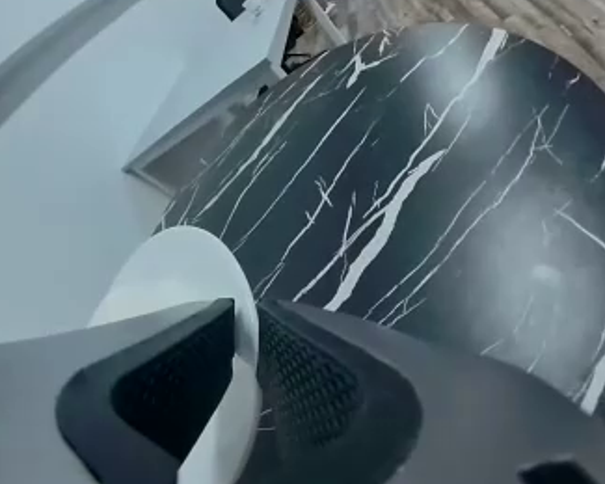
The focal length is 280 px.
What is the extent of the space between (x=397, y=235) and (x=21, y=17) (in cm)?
164.0

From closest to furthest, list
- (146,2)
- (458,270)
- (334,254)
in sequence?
(458,270) → (334,254) → (146,2)

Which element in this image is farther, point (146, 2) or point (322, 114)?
point (146, 2)

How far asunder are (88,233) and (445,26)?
4.516 feet

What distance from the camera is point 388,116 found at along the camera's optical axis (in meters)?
0.333

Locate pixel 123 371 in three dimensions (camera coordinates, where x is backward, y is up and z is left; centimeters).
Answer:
(-6.2, -3.5, 4.2)

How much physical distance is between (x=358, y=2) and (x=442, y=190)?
2675 millimetres

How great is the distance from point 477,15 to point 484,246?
1.681m

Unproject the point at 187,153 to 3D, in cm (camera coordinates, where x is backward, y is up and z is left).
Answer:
(-146.3, 48.8, 66.1)

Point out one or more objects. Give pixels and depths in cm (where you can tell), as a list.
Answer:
- plate (190, 268)
- table (455, 177): 25.4 cm

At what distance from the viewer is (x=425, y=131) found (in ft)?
0.960

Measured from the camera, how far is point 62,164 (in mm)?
917

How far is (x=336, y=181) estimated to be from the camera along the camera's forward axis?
0.348 metres

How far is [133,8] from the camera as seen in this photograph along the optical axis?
3.793 feet

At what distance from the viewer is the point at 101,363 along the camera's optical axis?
0.063 meters

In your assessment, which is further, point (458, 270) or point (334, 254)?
point (334, 254)

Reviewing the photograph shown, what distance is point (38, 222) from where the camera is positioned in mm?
842

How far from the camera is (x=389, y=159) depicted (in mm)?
309
